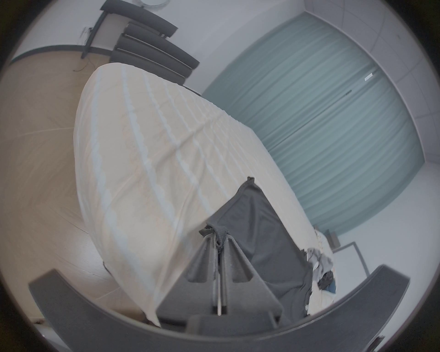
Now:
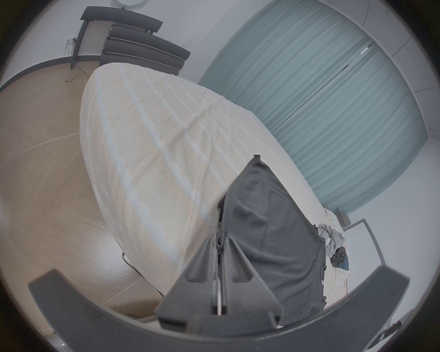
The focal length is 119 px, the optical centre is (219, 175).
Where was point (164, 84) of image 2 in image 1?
[165, 93]
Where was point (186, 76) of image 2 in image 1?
[192, 85]
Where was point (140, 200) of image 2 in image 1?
[118, 225]
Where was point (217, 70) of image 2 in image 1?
[223, 83]
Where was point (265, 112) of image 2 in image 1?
[265, 130]
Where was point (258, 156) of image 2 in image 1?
[252, 178]
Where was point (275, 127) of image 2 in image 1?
[273, 145]
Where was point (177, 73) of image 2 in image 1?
[182, 82]
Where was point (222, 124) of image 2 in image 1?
[219, 142]
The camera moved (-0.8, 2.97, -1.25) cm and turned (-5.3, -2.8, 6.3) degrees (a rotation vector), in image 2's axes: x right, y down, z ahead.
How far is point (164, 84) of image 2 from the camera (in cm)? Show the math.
Same point in image 1: (165, 93)
Lens distortion: too large to triangulate
Depth by eye ≈ 31.6 cm
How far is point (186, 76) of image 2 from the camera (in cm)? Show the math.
Same point in image 1: (192, 85)
Lens distortion: too large to triangulate
Depth by eye ≈ 164.3 cm
